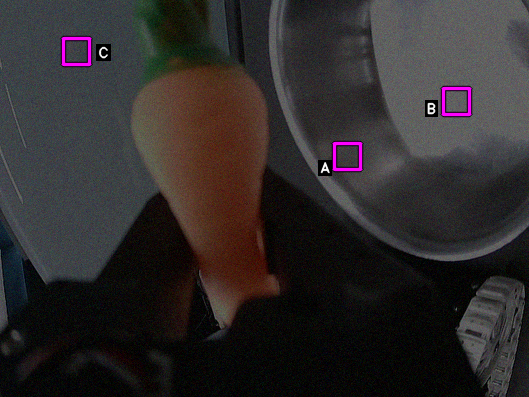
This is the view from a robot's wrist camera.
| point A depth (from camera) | 27.5 cm |
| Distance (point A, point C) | 30.9 cm |
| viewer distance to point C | 32.7 cm |
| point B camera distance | 23.3 cm |
